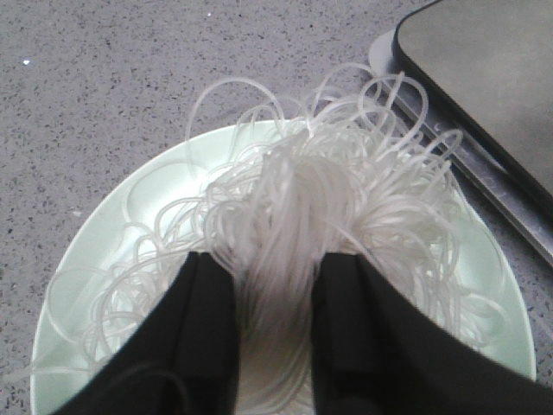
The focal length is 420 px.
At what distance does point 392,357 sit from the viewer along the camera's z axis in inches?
2.95

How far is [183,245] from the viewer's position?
191mm

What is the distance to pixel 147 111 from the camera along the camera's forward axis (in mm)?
239

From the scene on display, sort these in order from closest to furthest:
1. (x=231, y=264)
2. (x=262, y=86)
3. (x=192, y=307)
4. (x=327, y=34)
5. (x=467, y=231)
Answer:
(x=192, y=307)
(x=231, y=264)
(x=467, y=231)
(x=262, y=86)
(x=327, y=34)

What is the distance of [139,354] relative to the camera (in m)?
0.074

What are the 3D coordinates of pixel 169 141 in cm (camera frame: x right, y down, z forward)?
(-5.7, -2.5, 22.7)

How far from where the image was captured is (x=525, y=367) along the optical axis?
14.7cm

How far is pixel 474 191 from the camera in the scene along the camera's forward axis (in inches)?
7.73

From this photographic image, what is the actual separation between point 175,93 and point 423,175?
14.8 cm

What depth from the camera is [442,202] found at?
17.2cm

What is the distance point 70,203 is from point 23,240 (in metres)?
0.027

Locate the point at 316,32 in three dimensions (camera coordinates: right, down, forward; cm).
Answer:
(2.4, -9.6, 26.1)

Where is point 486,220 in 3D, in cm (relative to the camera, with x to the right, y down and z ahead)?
(9.5, 1.4, 19.3)

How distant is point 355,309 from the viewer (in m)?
0.091

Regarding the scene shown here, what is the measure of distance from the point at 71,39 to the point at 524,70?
25.9 cm

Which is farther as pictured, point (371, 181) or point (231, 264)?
point (371, 181)

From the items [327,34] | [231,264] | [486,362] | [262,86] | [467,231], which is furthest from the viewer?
[327,34]

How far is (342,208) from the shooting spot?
0.133 m

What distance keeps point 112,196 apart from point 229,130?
60 millimetres

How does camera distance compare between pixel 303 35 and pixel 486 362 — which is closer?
pixel 486 362

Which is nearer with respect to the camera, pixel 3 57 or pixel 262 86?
pixel 262 86

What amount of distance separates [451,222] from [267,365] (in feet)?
0.333

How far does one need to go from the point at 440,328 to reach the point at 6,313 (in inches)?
7.39
